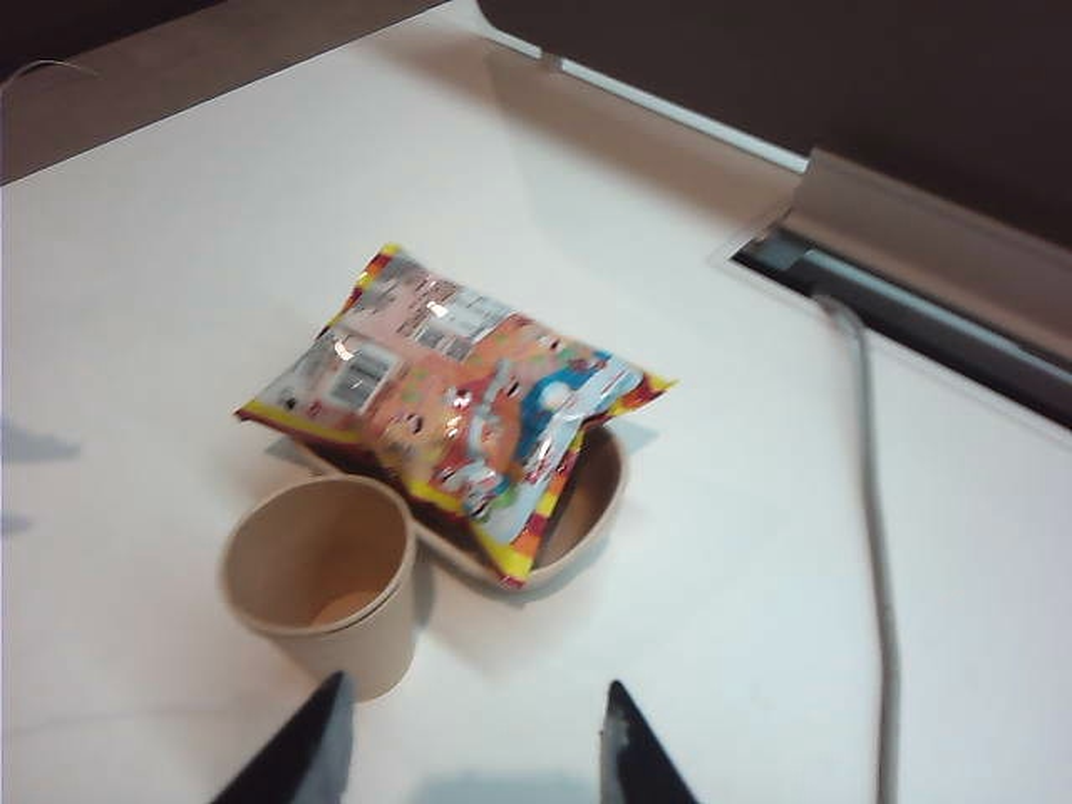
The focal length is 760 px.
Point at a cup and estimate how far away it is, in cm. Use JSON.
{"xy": [319, 561], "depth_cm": 36.7}
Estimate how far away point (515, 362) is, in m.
0.380
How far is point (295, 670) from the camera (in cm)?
37.9
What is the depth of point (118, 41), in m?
2.686
